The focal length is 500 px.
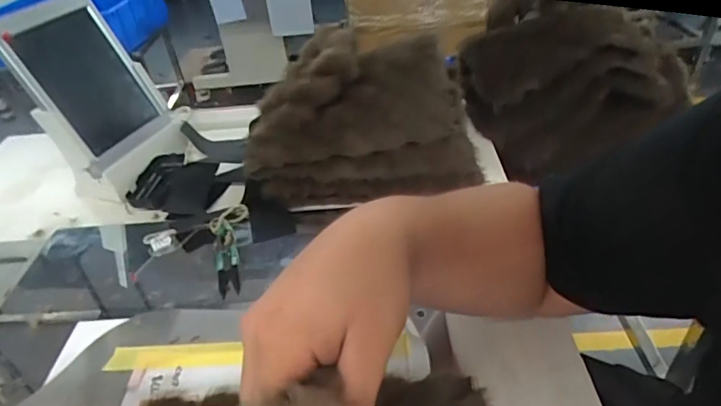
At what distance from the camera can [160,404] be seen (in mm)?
400

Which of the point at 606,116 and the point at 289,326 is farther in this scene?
the point at 606,116

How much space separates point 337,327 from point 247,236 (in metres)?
0.38

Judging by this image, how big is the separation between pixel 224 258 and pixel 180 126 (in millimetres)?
300

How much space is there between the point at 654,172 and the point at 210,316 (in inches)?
16.10

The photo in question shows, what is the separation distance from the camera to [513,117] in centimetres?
68.5

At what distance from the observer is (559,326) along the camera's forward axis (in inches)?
17.96

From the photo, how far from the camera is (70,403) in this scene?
1.306ft

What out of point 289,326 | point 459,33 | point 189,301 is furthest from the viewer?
point 459,33

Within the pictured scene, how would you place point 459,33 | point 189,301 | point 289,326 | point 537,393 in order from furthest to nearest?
point 459,33 → point 189,301 → point 537,393 → point 289,326

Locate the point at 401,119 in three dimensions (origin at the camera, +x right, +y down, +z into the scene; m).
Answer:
(0.047, -0.098, 0.579)

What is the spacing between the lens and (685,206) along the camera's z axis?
373 mm

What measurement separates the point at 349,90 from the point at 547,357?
0.36 metres

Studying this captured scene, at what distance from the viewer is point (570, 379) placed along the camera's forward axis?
16.56 inches

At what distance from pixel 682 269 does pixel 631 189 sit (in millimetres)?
72

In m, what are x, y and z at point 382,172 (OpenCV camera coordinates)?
(0.026, -0.037, 0.596)

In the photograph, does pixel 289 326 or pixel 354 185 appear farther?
pixel 354 185

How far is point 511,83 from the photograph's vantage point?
68.8 cm

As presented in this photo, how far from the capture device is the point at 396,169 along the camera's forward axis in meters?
0.60

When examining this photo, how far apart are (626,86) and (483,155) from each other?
0.20 meters

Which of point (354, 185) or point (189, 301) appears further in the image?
point (354, 185)

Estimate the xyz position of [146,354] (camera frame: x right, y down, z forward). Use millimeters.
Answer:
(-194, 138, 450)

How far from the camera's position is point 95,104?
27.78 inches
